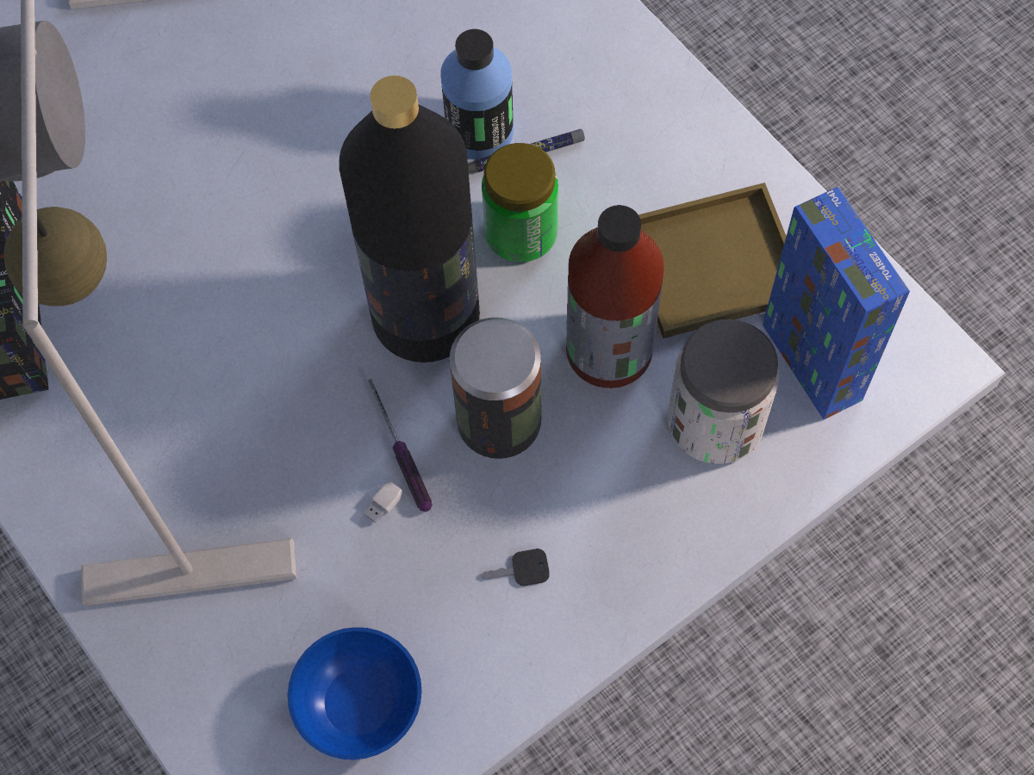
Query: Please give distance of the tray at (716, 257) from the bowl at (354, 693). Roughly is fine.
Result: The distance from the tray at (716, 257) to the bowl at (354, 693) is 0.5 meters.
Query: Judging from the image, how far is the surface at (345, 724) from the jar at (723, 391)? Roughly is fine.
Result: distance from the surface at (345, 724) to the jar at (723, 391) is roughly 0.4 meters
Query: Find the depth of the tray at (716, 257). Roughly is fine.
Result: Looking through the camera, the tray at (716, 257) is about 1.4 meters away.
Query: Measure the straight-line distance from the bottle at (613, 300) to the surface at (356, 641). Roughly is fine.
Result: A straight line from the bottle at (613, 300) to the surface at (356, 641) would be 0.3 meters long.
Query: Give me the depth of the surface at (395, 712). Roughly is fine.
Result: The camera is separated from the surface at (395, 712) by 1.2 meters.
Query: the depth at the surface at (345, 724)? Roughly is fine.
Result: The photo places the surface at (345, 724) at a depth of 1.2 meters.
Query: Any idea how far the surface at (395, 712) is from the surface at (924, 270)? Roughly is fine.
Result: Measured in 3D, the distance from the surface at (395, 712) to the surface at (924, 270) is 1.4 meters.
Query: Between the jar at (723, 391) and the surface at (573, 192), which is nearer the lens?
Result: Of the two, the surface at (573, 192) and the jar at (723, 391), the one nearest the camera is the jar at (723, 391).
